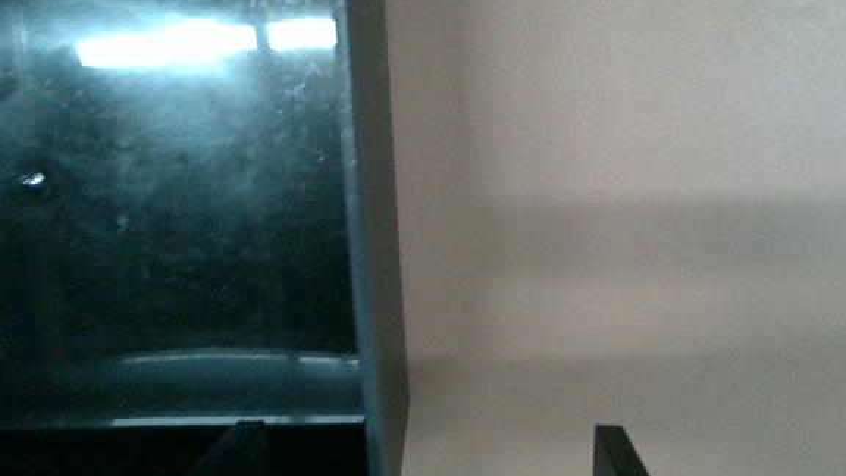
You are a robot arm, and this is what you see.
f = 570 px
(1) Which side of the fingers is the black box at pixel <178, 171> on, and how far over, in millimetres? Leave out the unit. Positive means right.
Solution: -111
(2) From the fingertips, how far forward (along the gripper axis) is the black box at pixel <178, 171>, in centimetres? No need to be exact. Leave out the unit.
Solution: 8
